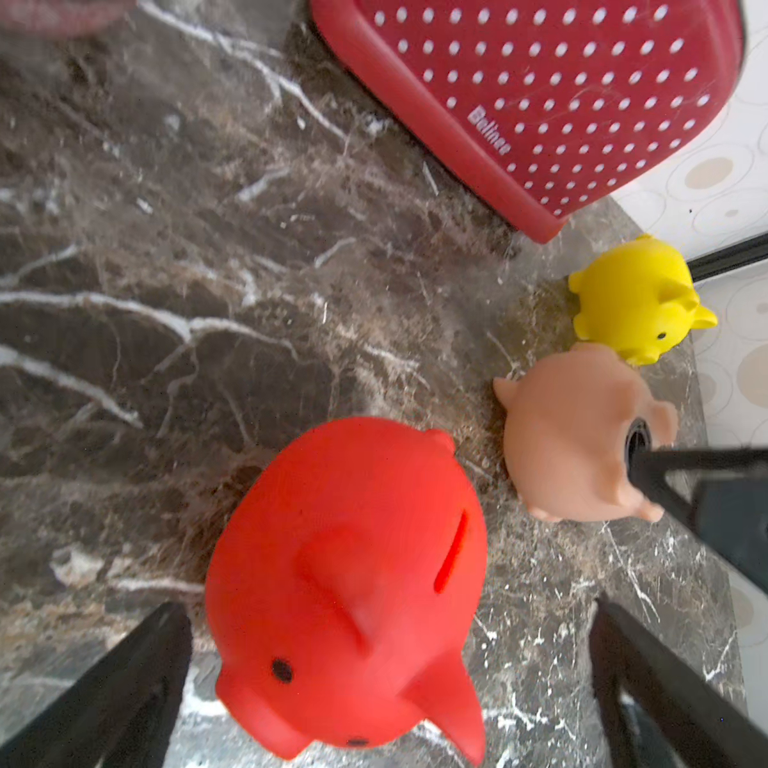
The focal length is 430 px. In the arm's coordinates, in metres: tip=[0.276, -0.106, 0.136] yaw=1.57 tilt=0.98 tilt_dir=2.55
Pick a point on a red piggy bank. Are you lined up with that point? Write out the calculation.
Red piggy bank: at (345, 577)
Going straight down, the gripper lands at: (291, 599)
Offset right in the picture ≈ 0.009 m
Offset up in the picture ≈ 0.006 m
Picture right, in the arm's axes = (cos(yaw), sin(yaw)) = (cos(1.57), sin(1.57)) = (0.001, 1.000)
Picture up, in the arm's axes = (-sin(yaw), cos(yaw)) = (-1.000, 0.001)
Move = offset right × picture right + offset up × picture up = 0.009 × (0.001, 1.000) + 0.006 × (-1.000, 0.001) = (-0.006, 0.009) m
Goal = tip + move = (0.276, -0.106) + (-0.006, 0.009) = (0.270, -0.097) m
Length of the move = √((-0.006)² + 0.009²) = 0.011 m
Lined up (within 0.02 m)? 0.011 < 0.02, so yes
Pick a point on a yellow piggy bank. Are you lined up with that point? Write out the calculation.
Yellow piggy bank: at (644, 308)
Going straight down, the gripper lands at: (291, 599)
Offset right in the picture ≈ 0.357 m
Offset up in the picture ≈ 0.202 m
Picture right, in the arm's axes = (cos(yaw), sin(yaw)) = (cos(1.57), sin(1.57)) = (0.001, 1.000)
Picture up, in the arm's axes = (-sin(yaw), cos(yaw)) = (-1.000, 0.001)
Move = offset right × picture right + offset up × picture up = 0.357 × (0.001, 1.000) + 0.202 × (-1.000, 0.001) = (-0.202, 0.357) m
Goal = tip + move = (0.276, -0.106) + (-0.202, 0.357) = (0.074, 0.251) m
Length of the move = √((-0.202)² + 0.357²) = 0.410 m
Lined up (within 0.02 m)? 0.410 ≥ 0.02, so no
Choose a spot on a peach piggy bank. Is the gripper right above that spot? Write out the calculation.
Peach piggy bank: at (584, 414)
Going straight down, the gripper lands at: (291, 599)
Offset right in the picture ≈ 0.208 m
Offset up in the picture ≈ 0.084 m
Picture right, in the arm's axes = (cos(yaw), sin(yaw)) = (cos(1.57), sin(1.57)) = (0.001, 1.000)
Picture up, in the arm's axes = (-sin(yaw), cos(yaw)) = (-1.000, 0.001)
Move = offset right × picture right + offset up × picture up = 0.208 × (0.001, 1.000) + 0.084 × (-1.000, 0.001) = (-0.084, 0.208) m
Goal = tip + move = (0.276, -0.106) + (-0.084, 0.208) = (0.192, 0.102) m
Length of the move = √((-0.084)² + 0.208²) = 0.224 m
Lined up (within 0.02 m)? 0.224 ≥ 0.02, so no
